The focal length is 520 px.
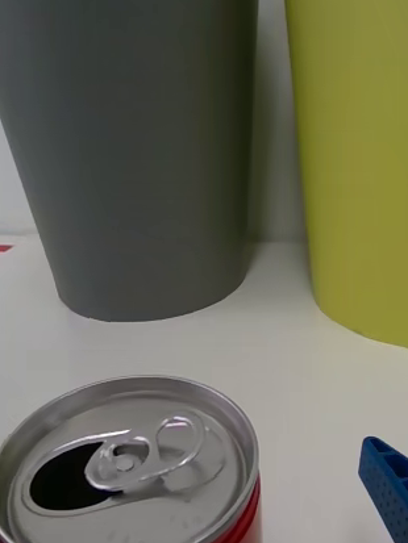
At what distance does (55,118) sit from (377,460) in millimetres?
259

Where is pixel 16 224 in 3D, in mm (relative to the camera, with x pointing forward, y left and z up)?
(588, 216, 54)

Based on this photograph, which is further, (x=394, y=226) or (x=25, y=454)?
(x=394, y=226)

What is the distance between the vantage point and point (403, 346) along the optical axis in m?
0.31

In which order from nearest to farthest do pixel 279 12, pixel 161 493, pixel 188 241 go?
pixel 161 493 < pixel 188 241 < pixel 279 12

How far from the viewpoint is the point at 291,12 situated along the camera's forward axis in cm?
29.3

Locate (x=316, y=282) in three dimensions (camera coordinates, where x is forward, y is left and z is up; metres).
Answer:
(0.357, -0.076, -0.008)

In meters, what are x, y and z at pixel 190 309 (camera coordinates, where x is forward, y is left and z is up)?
(0.372, 0.010, -0.028)

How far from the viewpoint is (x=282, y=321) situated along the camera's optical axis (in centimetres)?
35.1

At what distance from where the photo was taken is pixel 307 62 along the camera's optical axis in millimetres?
289

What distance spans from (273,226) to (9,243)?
28.3 cm

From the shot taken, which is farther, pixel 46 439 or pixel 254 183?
pixel 254 183

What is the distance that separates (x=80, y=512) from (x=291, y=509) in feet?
0.47

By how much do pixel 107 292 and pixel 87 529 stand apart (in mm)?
285

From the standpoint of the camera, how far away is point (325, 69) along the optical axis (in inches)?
10.86

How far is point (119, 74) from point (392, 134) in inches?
5.83

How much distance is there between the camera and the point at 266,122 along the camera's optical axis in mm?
457

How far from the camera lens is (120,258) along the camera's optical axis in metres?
0.35

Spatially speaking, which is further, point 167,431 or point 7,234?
point 7,234

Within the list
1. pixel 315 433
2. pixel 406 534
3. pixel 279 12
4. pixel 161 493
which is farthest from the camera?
pixel 279 12

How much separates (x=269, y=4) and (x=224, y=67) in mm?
144

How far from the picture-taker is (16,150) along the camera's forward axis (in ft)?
1.12

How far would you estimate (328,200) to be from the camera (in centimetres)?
30.9
